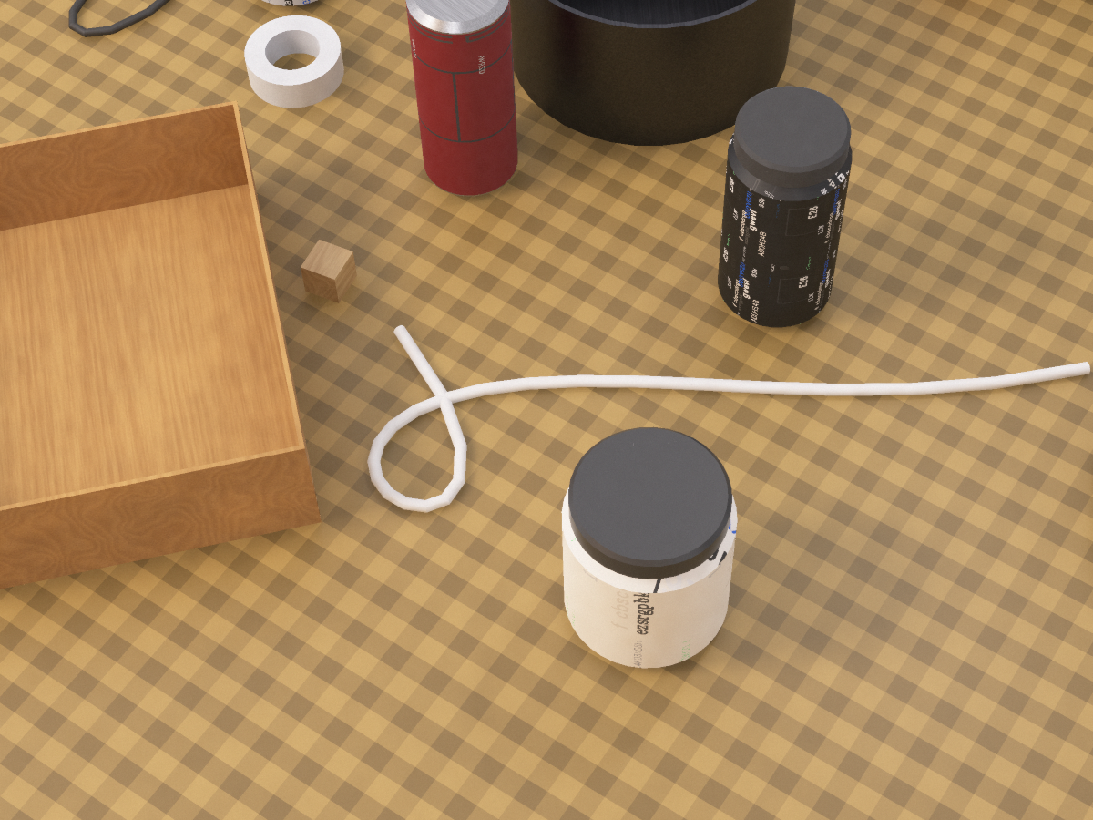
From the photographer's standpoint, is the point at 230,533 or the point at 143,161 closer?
the point at 230,533

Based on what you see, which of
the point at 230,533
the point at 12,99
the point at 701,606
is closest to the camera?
the point at 701,606

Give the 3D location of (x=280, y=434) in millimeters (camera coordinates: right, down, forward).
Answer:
(-136, 12, 1015)

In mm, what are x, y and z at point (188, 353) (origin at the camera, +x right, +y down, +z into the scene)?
(-189, -30, 1045)

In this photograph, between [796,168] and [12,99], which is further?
[12,99]

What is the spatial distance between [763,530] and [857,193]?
22.6cm

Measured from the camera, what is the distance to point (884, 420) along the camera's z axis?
39.97 inches

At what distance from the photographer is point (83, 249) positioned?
1.086 meters

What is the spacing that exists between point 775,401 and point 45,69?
480 mm

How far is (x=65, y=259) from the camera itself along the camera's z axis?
1083 millimetres

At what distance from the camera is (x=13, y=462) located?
1.009m

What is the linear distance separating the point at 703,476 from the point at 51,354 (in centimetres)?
37.4

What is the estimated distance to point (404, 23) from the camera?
118.2cm

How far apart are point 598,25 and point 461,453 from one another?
9.50 inches

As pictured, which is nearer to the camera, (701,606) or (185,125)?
(701,606)

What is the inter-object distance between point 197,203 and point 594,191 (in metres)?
0.221

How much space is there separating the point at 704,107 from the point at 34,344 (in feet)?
1.271

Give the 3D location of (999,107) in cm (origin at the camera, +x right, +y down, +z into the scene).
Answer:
(25.9, -17.3, 113.4)

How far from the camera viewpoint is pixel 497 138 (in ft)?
3.511

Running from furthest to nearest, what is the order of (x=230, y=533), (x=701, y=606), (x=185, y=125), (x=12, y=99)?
(x=12, y=99), (x=185, y=125), (x=230, y=533), (x=701, y=606)

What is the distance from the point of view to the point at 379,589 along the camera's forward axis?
3.170ft

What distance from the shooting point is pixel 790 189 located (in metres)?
0.957

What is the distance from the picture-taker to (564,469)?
100.3cm
